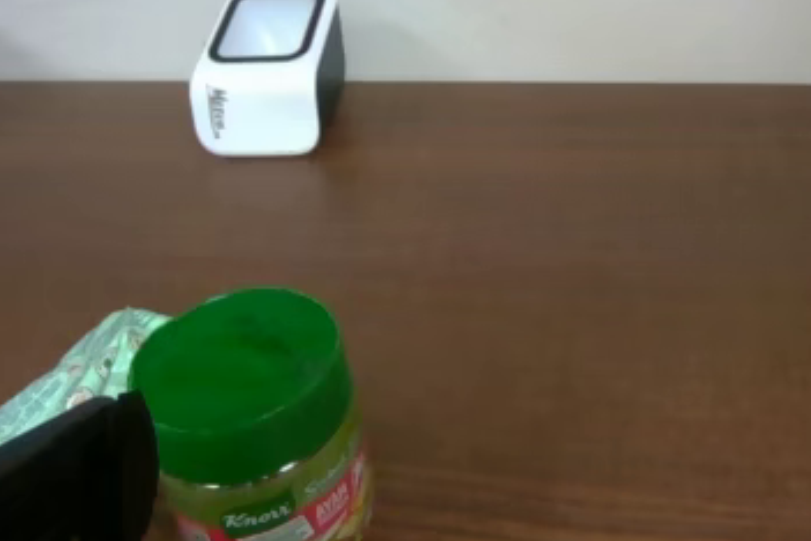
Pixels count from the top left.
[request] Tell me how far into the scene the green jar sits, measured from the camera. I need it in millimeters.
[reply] 228
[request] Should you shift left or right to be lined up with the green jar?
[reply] left
